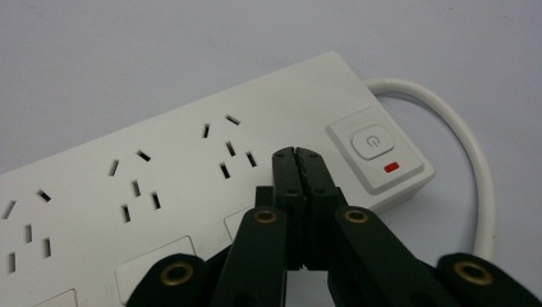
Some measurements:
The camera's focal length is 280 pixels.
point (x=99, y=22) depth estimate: 20.9 centimetres
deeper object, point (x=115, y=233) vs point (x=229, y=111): Point (x=229, y=111)
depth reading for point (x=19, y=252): 10.8 centimetres
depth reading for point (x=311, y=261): 7.7 centimetres
